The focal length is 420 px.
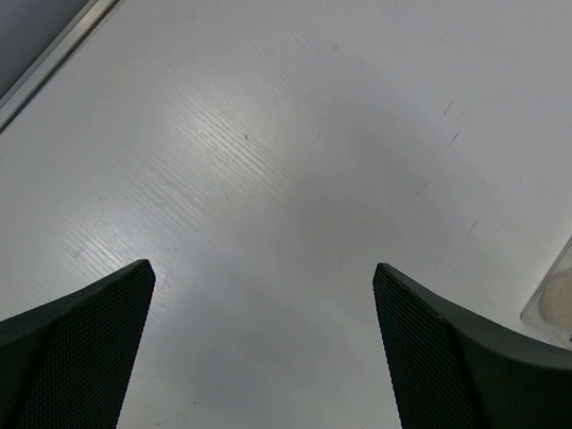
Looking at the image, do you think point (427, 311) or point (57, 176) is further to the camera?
point (57, 176)

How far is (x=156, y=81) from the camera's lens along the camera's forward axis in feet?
1.140

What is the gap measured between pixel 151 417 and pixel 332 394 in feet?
0.536

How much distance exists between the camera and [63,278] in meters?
0.340

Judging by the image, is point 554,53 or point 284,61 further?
point 554,53

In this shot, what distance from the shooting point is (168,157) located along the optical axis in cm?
35.1

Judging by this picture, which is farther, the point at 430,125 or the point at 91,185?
the point at 430,125

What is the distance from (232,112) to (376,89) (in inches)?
5.18

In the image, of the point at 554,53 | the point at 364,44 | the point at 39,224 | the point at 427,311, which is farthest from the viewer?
the point at 554,53

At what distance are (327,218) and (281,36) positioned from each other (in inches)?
6.47

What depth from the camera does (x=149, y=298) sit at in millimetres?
148

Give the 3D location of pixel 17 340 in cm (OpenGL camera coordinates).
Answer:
(-5.1, -2.4, -7.6)

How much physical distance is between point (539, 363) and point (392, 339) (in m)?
0.065

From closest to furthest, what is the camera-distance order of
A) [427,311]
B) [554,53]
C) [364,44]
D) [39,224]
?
1. [427,311]
2. [39,224]
3. [364,44]
4. [554,53]

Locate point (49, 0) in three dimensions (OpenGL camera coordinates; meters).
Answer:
(-0.191, 0.173, -0.330)

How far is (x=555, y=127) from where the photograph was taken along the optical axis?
0.410 meters

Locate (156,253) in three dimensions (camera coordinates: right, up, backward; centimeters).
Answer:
(-11.1, -3.3, -35.2)

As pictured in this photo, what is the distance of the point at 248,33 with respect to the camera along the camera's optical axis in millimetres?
359

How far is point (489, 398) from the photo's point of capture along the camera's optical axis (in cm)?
6.7

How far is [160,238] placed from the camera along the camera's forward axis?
1.154 ft

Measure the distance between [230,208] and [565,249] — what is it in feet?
1.094

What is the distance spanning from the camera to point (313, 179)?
372 millimetres

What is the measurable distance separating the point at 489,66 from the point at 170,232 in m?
0.334
